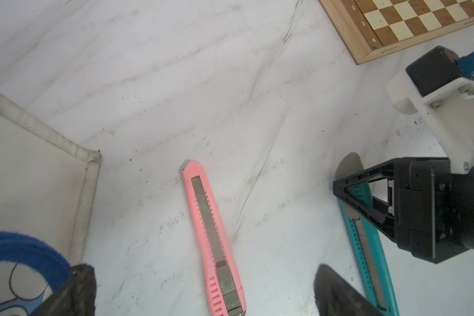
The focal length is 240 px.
Operator: Current distance from fingertips to the pink art knife located at (222, 281)?
Robot: 14.4 cm
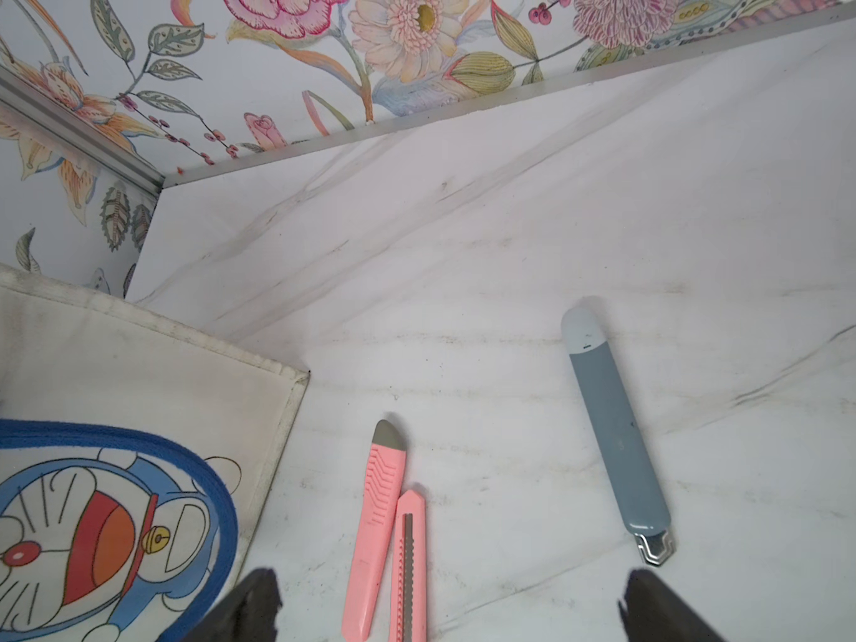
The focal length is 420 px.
Operator: Current distance from fingertips to the pink art knife located at (389, 453)?
Robot: 25.1 cm
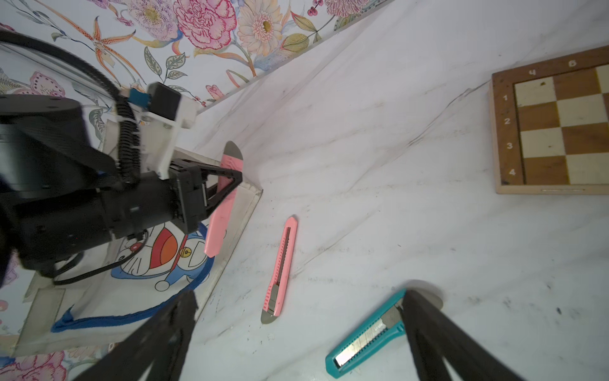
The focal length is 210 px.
Operator: Current distance from fingertips to the blue handle located at (396, 331)?
Robot: 20.5 cm
